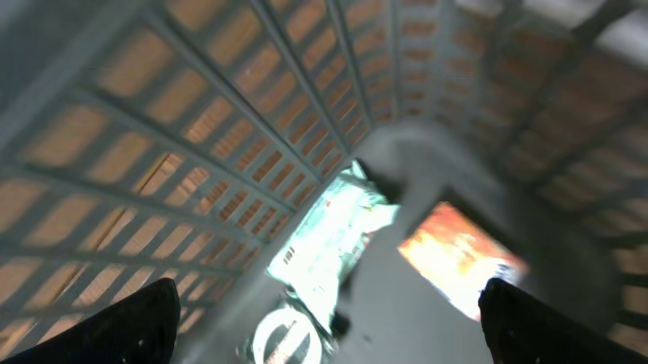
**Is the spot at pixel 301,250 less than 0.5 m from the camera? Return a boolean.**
true

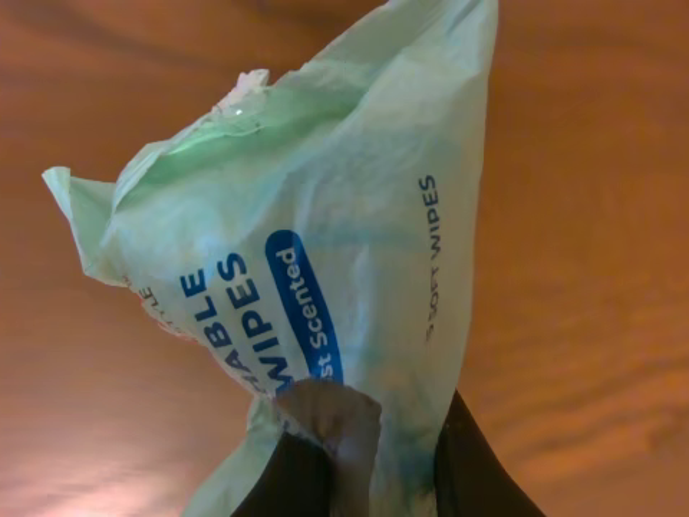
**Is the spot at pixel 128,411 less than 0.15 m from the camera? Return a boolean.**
false

